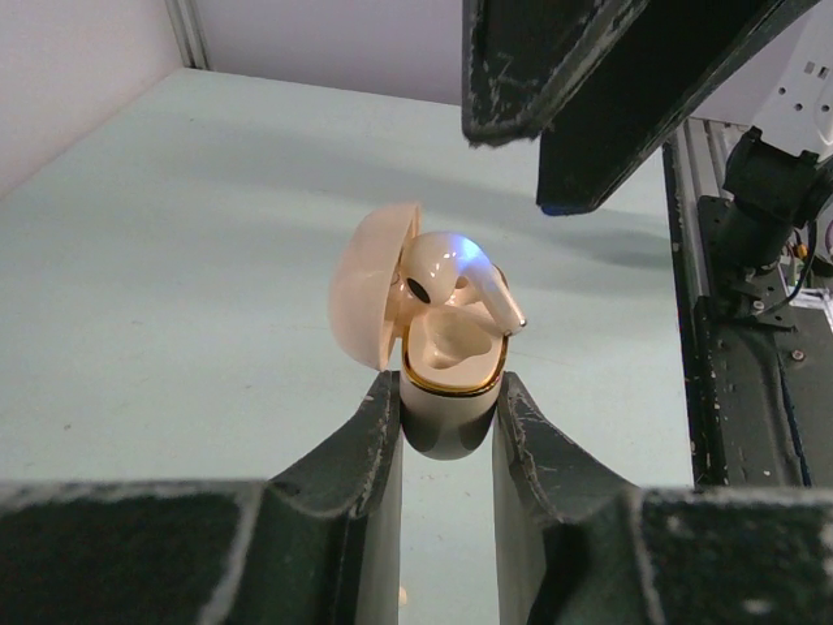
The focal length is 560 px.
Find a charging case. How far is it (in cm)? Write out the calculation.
Pixel: (452, 339)
Edges: (352, 236), (486, 433)
Size in the image = √((486 − 352)² + (433 − 236)²) = 238 px
Actual size ≈ 5.3 cm
Distance = focal length × actual size / size in the image = 560 × 5.3 / 238 = 12.5 cm
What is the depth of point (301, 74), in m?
0.867
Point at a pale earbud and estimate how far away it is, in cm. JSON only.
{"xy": [444, 257], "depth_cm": 12.5}
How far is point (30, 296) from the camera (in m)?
0.494
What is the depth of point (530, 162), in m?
0.699
